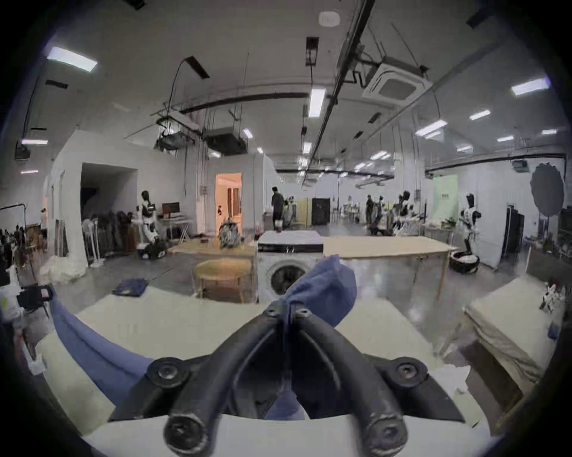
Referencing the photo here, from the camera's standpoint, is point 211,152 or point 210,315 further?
point 211,152

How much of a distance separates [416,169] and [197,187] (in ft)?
27.593

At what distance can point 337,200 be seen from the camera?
7744mm

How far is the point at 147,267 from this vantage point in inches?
104.99

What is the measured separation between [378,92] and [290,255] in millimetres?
3284

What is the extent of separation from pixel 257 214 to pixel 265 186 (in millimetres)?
1235

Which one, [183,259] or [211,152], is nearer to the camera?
[183,259]

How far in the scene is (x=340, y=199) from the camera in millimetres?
7737

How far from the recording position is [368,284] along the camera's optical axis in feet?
7.962

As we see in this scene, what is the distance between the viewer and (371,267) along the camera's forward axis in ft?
10.149

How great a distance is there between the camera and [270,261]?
1477 mm

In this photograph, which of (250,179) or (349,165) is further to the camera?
(349,165)

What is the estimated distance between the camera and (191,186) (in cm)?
560.0

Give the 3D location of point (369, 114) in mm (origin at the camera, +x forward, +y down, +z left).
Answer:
(5798, -5053, -3713)

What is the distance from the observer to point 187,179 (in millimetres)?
5572

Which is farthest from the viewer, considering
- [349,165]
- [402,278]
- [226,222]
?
[349,165]

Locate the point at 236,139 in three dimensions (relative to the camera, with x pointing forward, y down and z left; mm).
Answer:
(4976, -2955, 1654)

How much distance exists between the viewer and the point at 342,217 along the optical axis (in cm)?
777.8

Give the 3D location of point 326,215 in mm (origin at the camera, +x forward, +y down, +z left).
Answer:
(7582, -587, -1831)

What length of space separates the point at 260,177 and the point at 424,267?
5988mm

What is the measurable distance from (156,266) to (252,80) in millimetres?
5287

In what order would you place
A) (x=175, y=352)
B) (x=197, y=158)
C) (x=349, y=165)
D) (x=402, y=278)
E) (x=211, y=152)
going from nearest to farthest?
(x=175, y=352) → (x=402, y=278) → (x=197, y=158) → (x=211, y=152) → (x=349, y=165)

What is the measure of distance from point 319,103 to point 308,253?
11.415 ft
